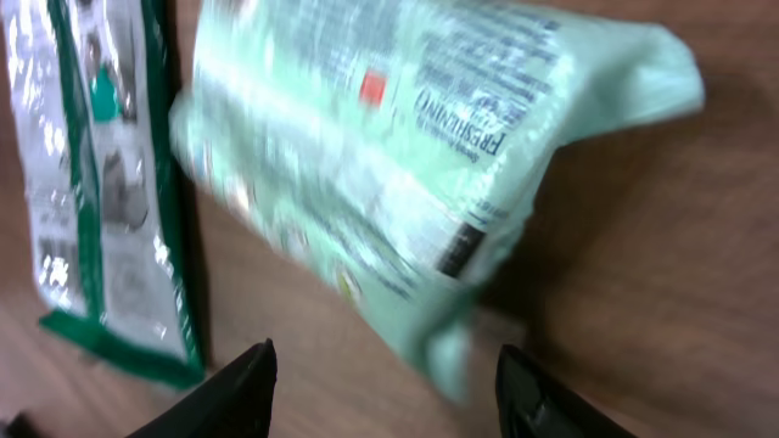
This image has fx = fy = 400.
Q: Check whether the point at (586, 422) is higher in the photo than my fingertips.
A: No.
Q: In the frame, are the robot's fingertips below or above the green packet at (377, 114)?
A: The robot's fingertips appear below the green packet at (377, 114) in the frame.
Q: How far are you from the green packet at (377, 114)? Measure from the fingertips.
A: I'd put it at 58 mm.
